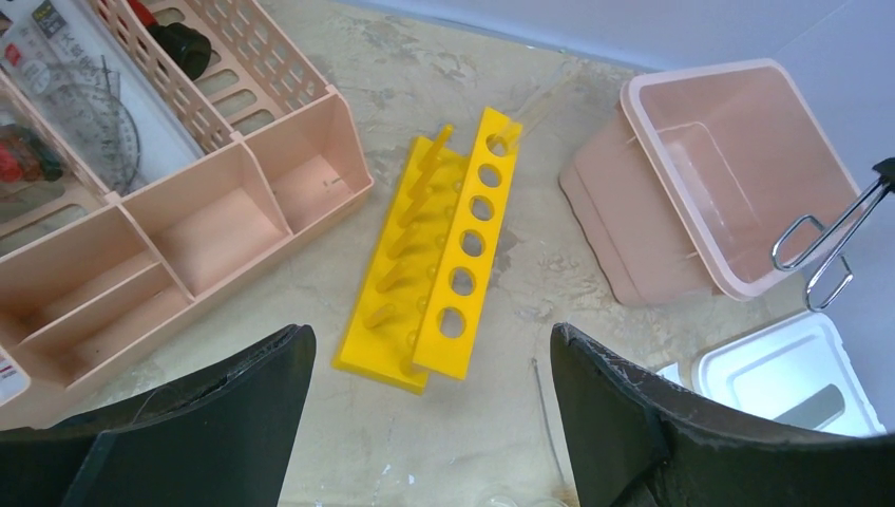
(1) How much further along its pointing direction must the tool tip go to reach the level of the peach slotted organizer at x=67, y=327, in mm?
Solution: 64mm
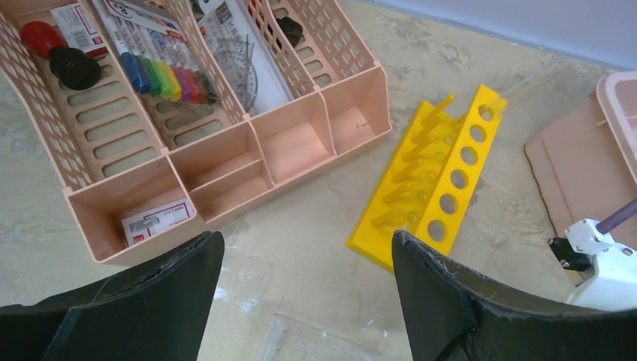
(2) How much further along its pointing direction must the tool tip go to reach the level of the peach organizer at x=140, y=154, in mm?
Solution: 188mm
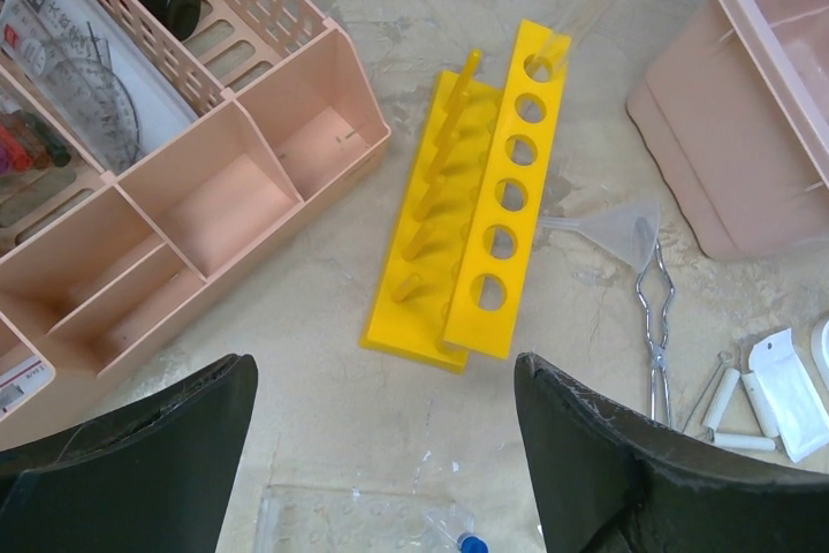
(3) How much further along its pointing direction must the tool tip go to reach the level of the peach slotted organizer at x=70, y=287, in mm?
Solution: 120mm
